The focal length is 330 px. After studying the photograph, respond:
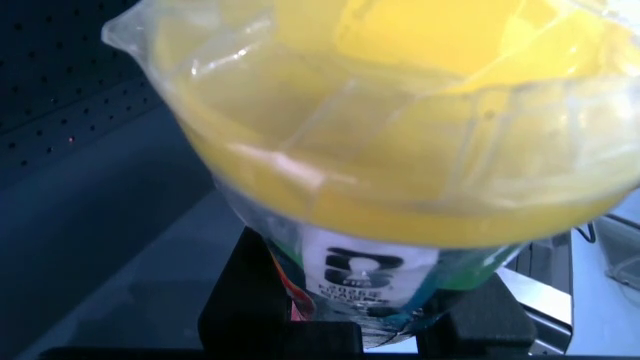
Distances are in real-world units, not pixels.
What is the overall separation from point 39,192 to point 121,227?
87 millimetres

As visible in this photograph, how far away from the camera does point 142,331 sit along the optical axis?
0.263 meters

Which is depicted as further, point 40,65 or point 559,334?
point 559,334

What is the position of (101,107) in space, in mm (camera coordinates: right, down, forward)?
(-248, -88, 369)

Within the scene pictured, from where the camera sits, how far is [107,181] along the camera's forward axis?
34.3 cm

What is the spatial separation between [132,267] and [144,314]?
46 mm

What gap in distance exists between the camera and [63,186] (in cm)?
32.6

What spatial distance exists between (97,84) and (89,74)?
0.050 feet

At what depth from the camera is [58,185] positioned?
32.5 centimetres

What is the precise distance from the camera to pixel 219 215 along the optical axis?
13.96 inches

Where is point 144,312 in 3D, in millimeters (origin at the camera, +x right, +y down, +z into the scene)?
(-147, 108, 272)

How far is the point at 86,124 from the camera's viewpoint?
0.360 meters

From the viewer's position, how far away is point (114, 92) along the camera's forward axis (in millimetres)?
377

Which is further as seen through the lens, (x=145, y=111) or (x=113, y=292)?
(x=145, y=111)

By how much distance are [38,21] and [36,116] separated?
8.8cm

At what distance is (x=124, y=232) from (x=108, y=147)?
0.395 ft

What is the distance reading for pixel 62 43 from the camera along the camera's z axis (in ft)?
1.009

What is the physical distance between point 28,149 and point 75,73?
88 millimetres

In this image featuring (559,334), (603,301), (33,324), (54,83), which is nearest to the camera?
(33,324)

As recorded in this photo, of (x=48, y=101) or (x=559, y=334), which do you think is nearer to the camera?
(x=48, y=101)

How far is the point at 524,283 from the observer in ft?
1.447

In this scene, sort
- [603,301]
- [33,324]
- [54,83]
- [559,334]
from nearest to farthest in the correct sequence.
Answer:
1. [33,324]
2. [54,83]
3. [559,334]
4. [603,301]

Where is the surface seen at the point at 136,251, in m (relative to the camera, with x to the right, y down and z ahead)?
(-0.171, 0.063, 0.303)
